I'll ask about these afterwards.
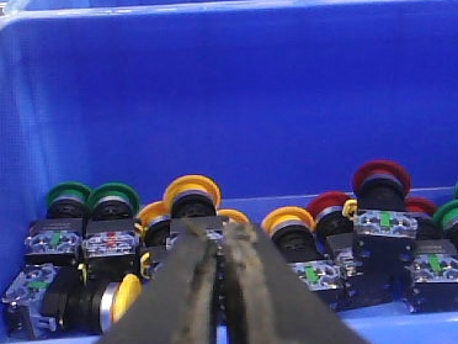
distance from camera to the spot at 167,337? 7.6 centimetres
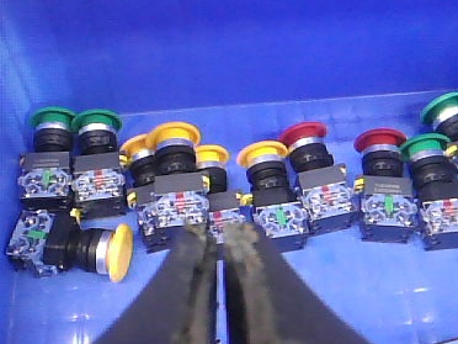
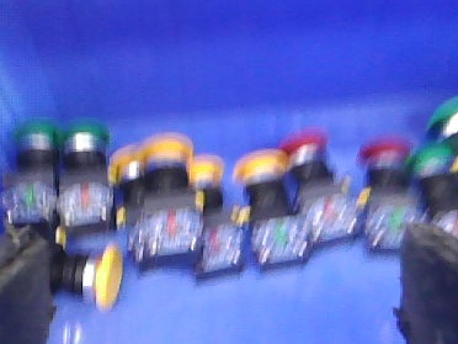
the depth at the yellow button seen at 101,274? 37.3 centimetres
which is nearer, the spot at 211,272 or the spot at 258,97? the spot at 211,272
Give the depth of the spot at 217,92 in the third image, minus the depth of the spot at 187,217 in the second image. 6.7 centimetres
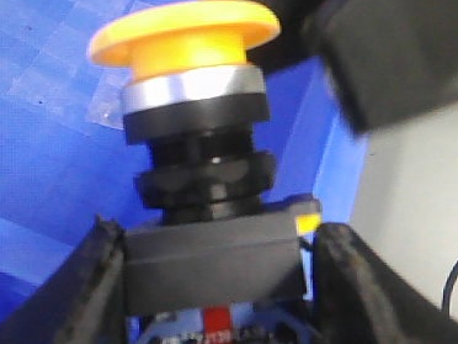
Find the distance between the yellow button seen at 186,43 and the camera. 11.4 centimetres
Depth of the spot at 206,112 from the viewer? 11.3 centimetres
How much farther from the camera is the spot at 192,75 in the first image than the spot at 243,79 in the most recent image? 31.7 centimetres
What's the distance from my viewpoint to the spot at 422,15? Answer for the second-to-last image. 40.6 centimetres
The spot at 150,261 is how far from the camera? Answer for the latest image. 11.2 centimetres
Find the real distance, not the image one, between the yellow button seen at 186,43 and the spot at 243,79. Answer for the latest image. 1.3 centimetres
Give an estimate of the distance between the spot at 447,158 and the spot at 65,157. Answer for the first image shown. 29.9 centimetres
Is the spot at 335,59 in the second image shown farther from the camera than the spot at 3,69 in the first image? yes
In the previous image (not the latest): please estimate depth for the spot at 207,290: 40.3 centimetres
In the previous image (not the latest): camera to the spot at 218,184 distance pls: 41.5 centimetres
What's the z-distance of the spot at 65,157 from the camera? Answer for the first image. 45.7 centimetres
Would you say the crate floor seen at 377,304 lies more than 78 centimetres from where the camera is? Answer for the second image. no
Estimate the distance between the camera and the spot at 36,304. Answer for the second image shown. 40.7 centimetres
